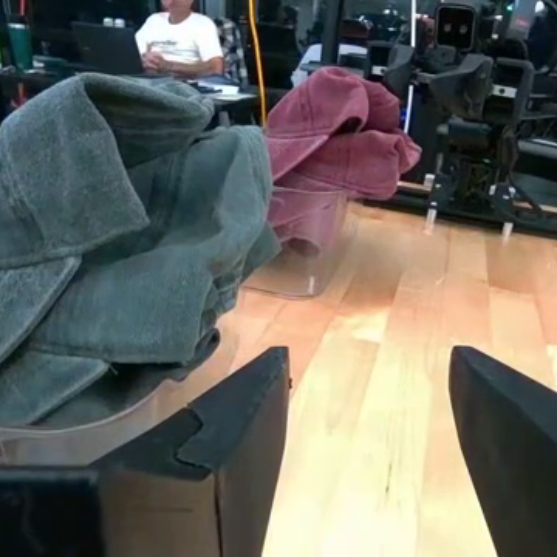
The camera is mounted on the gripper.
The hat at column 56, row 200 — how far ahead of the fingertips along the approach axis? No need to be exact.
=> 9 centimeters
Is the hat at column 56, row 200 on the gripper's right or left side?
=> Left
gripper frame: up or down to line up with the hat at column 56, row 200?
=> Up
